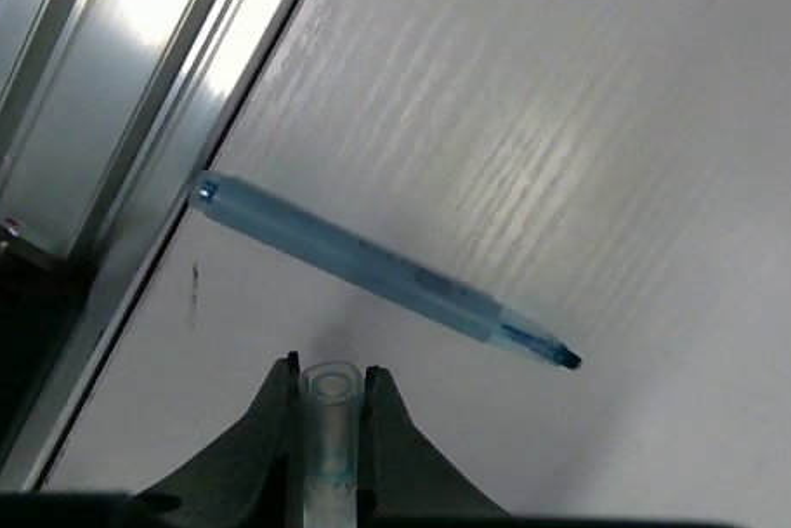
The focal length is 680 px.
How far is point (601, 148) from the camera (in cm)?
16.7
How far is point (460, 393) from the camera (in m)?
0.185
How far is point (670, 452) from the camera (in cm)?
18.8
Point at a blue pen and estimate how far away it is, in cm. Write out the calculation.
Location: (228, 200)
Opposite edges: (195, 186), (580, 362)
Size in pixels = √((580 − 195)² + (362 − 186)²) = 423 px
Actual size ≈ 11.0 cm
Depth = focal length × actual size / size in pixels = 680 × 11.0 / 423 = 17.7 cm
